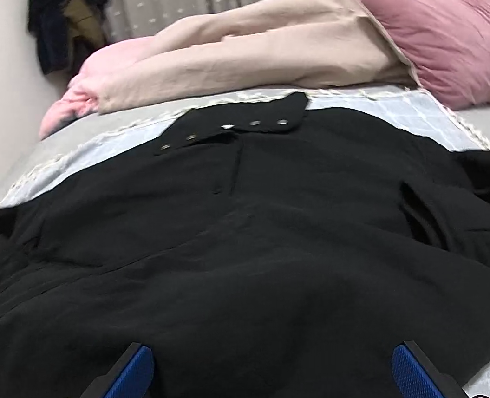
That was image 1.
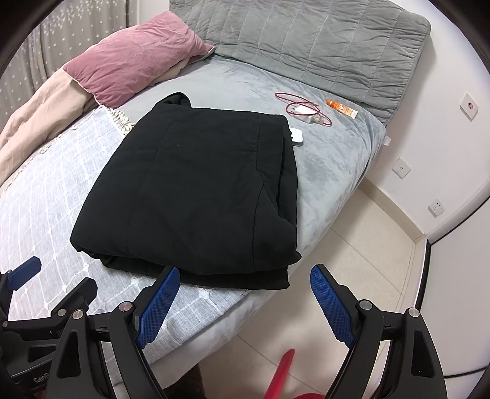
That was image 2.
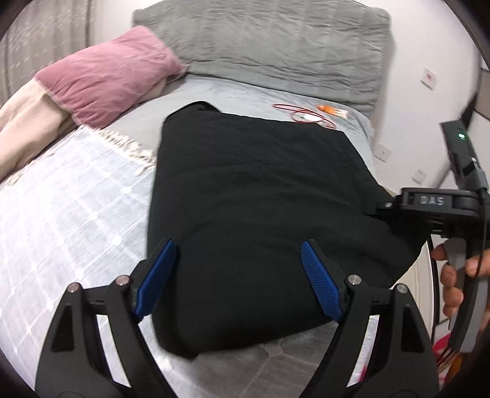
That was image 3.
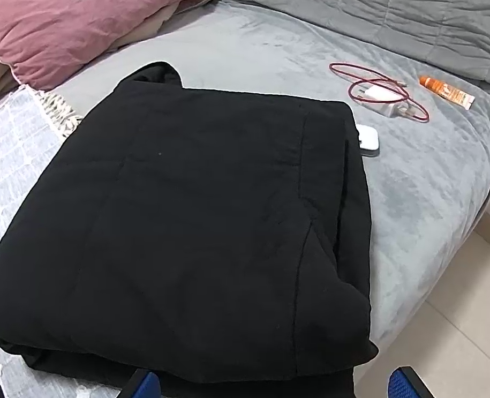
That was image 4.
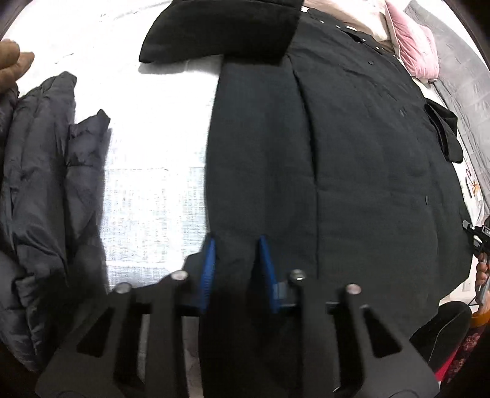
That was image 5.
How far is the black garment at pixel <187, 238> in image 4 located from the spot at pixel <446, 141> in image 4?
Straight line: 508 millimeters.
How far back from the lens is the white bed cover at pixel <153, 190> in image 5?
It's roughly 132 millimeters from the lens.
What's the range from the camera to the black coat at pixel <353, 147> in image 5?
Estimated at 163 millimeters.
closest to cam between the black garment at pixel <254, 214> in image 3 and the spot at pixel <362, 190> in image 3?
The black garment at pixel <254, 214> in image 3, it seems.
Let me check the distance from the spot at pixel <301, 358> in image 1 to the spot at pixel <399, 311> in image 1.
Straight line: 64 millimeters.
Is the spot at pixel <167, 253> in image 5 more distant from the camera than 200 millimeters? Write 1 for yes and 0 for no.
0
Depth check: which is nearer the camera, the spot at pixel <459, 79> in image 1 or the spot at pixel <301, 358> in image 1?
The spot at pixel <301, 358> in image 1 is closest.
